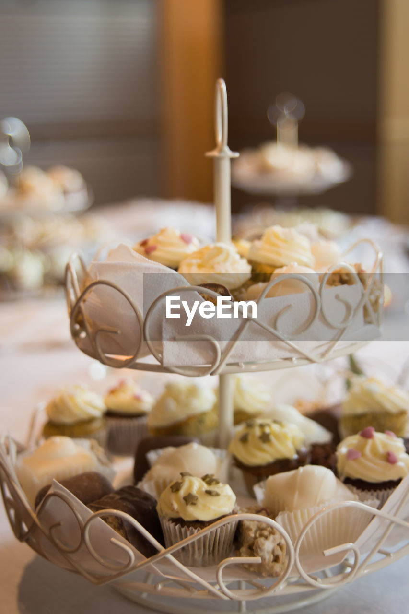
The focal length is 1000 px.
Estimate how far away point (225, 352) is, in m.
0.481
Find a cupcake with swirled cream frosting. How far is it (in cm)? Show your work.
Location: (196, 516)
Edge pixels: (188, 473), (207, 565)
Span in the image = √((207 − 188)² + (565 − 473)²) = 94 px
Physical span ≈ 4.7 cm
Depth = focal length × physical span / span in the image = 1000 × 4.7 / 94 = 50.0 cm
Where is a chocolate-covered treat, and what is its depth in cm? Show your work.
Location: (81, 487)
Edge pixels: (37, 493), (111, 484)
Span in the image = √((111 − 37)² + (493 − 484)²) = 75 px
Physical span ≈ 4.0 cm
Depth = focal length × physical span / span in the image = 1000 × 4.0 / 75 = 53.3 cm
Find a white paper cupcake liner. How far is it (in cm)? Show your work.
Location: (324, 525)
Edge pixels: (258, 502), (365, 526)
Span in the image = √((365 − 258)² + (526 − 502)²) = 110 px
Physical span ≈ 5.6 cm
Depth = focal length × physical span / span in the image = 1000 × 5.6 / 110 = 50.9 cm
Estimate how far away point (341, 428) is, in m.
0.640
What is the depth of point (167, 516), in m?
0.504
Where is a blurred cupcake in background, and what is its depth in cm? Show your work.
Location: (267, 449)
Edge pixels: (233, 458), (304, 440)
Span in the image = √((304 − 233)² + (458 − 440)²) = 73 px
Physical span ≈ 4.2 cm
Depth = focal length × physical span / span in the image = 1000 × 4.2 / 73 = 57.5 cm
